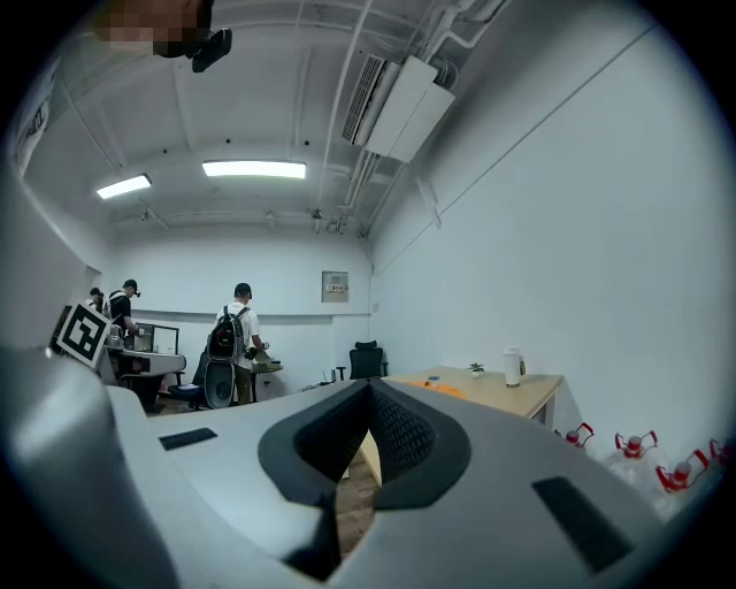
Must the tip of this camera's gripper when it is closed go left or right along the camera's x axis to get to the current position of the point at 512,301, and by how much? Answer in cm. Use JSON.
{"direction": "right", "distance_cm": 89.0}

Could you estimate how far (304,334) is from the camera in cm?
266.1

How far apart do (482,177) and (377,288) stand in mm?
2181

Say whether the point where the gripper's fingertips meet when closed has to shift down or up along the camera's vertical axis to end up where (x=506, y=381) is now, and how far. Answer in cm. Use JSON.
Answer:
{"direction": "down", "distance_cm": 39.2}

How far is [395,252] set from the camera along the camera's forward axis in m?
2.371

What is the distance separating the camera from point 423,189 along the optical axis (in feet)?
5.364

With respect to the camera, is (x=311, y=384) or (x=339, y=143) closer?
(x=339, y=143)

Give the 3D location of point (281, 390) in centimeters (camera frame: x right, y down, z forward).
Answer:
(-135.8, 150.9, 234.6)

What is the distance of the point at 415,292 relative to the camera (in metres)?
1.915

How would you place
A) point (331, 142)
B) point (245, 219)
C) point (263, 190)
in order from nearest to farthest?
point (331, 142) < point (263, 190) < point (245, 219)

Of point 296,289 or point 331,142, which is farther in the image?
point 296,289

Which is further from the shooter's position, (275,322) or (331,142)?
(275,322)

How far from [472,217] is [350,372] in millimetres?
2637

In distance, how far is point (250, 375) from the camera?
144.6 centimetres

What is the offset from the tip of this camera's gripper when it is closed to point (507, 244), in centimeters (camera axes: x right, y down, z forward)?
(89.0, -36.5, 80.8)

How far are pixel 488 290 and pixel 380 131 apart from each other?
66.00 inches

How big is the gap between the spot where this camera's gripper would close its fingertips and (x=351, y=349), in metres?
2.812

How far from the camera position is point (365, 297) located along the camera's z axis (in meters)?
3.028

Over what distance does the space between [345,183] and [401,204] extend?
938 millimetres

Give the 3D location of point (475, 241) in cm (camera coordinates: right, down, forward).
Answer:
(79.7, -39.3, 115.6)

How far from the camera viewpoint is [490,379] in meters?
0.847

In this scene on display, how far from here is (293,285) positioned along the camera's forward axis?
2709 mm

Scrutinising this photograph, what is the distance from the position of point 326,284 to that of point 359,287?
57.8 cm

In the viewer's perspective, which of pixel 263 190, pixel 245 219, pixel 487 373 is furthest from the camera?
pixel 245 219

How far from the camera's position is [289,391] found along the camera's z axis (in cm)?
237.8

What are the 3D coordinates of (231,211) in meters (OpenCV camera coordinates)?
(-2.194, -1.324, 2.223)

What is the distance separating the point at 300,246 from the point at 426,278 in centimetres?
221.3
